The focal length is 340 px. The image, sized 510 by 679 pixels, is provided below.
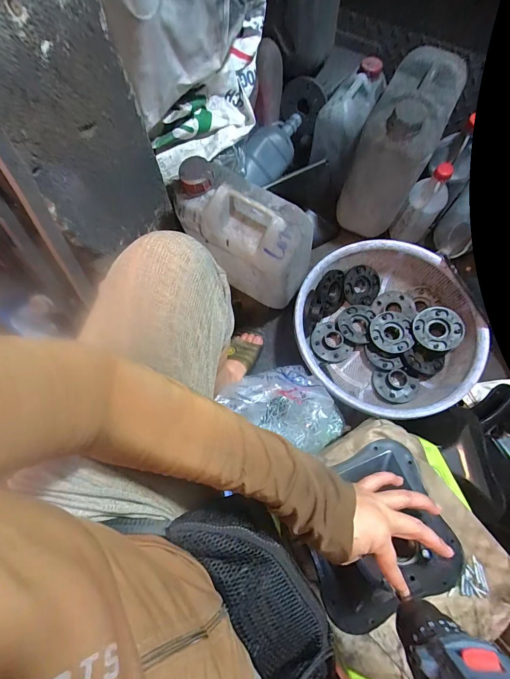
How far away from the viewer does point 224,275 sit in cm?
41.6

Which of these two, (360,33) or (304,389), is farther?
(360,33)

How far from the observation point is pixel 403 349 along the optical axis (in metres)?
0.728

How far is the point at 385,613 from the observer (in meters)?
0.402

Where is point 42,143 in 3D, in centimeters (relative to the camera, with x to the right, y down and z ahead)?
(-23.9, -22.1, 37.7)

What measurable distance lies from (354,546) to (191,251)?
0.317 meters

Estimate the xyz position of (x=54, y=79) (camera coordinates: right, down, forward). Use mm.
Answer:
(-211, -274, 353)

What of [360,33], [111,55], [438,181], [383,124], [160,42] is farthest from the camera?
[360,33]

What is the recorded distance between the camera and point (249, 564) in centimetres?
30.5

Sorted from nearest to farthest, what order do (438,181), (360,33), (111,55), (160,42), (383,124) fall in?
1. (111,55)
2. (160,42)
3. (383,124)
4. (438,181)
5. (360,33)

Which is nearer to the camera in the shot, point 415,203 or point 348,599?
point 348,599

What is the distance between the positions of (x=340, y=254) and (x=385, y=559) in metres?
0.587

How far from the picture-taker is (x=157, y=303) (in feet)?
1.071

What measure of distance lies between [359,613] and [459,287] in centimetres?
61.1

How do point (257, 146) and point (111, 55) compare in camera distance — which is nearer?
point (111, 55)

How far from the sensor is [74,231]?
0.483 m

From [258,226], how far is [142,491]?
42.0cm

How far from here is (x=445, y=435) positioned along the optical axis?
61.1 centimetres

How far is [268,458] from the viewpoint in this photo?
11.53 inches

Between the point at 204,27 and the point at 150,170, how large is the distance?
0.732 ft

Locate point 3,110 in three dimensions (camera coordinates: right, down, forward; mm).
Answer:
(-245, -223, 327)

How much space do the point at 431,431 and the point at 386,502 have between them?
35.3cm

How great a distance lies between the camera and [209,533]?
1.007 feet
